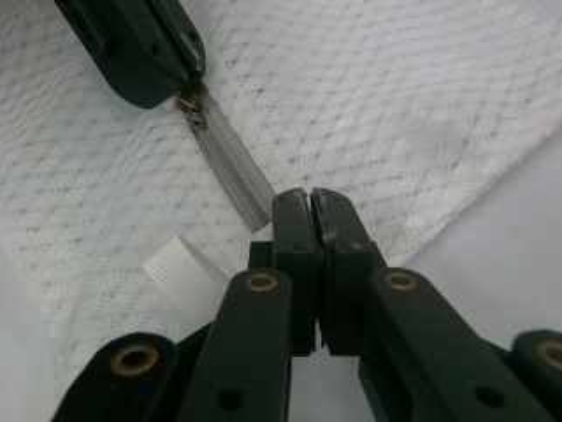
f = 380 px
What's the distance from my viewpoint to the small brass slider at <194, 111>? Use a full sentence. From the lens, the small brass slider at <194, 111> is about 5.0 inches away.
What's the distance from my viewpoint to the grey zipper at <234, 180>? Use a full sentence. From the lens, the grey zipper at <234, 180> is about 4.9 inches away.
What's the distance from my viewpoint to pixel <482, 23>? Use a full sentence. From the lens, pixel <482, 23> is about 5.2 inches away.
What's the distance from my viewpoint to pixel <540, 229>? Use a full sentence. From the lens, pixel <540, 229> is about 4.1 inches away.
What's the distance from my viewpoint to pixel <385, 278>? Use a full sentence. From the lens, pixel <385, 278> is about 2.7 inches away.
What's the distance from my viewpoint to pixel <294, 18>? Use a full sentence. From the lens, pixel <294, 18> is about 6.0 inches away.
